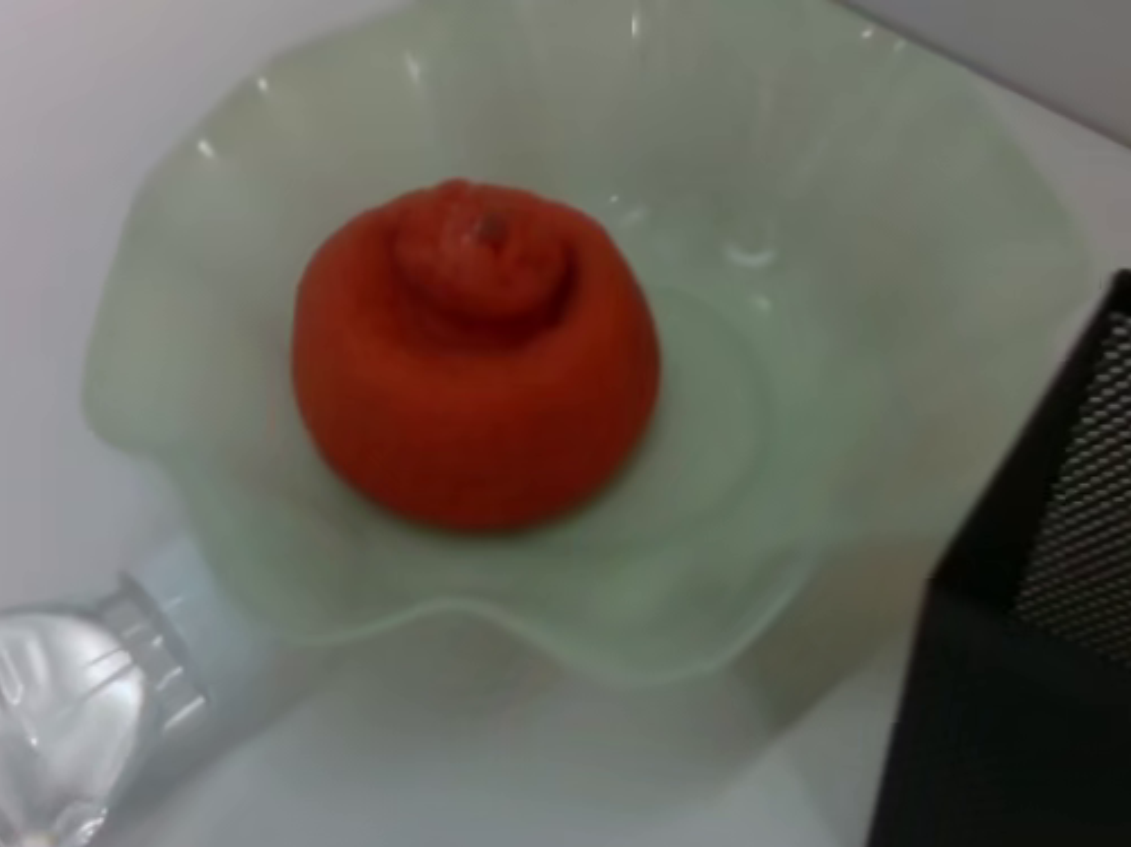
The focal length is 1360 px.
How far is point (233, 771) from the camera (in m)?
0.301
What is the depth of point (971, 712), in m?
0.207
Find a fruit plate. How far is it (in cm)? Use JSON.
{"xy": [863, 269], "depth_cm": 35.1}
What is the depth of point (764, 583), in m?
0.317
